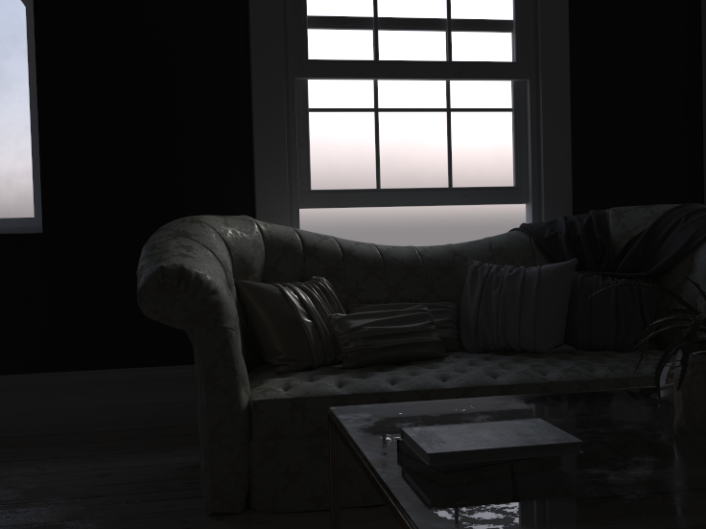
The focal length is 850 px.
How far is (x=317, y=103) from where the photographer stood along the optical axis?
15.7 feet

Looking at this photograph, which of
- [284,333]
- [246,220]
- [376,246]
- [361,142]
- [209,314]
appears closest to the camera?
[209,314]

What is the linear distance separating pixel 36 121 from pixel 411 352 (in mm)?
2623

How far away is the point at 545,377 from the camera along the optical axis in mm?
3413

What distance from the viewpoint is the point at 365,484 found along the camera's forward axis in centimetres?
320

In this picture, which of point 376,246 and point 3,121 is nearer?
point 376,246

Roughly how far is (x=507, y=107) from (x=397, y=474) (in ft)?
12.2

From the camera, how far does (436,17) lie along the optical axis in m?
4.84

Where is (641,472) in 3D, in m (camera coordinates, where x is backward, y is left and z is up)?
(-1.57, -0.54, -0.39)

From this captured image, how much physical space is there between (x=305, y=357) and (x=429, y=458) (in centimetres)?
210

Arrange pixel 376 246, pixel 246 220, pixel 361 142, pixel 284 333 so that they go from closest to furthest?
pixel 284 333, pixel 246 220, pixel 376 246, pixel 361 142

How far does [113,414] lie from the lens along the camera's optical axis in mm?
4644

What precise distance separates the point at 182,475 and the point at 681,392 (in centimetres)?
249

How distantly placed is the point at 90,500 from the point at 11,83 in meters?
2.62

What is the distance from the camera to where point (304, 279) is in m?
4.13

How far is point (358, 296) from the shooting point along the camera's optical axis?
13.6ft

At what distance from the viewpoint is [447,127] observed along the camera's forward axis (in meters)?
4.92

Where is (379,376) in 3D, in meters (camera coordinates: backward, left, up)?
(-3.43, -0.11, -0.45)

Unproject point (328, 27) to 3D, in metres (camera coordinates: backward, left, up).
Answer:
(-4.74, 0.14, 1.32)

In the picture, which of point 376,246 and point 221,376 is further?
point 376,246

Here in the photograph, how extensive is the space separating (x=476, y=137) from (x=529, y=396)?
112 inches

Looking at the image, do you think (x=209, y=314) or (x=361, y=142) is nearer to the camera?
(x=209, y=314)

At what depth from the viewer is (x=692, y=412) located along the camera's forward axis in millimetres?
1739
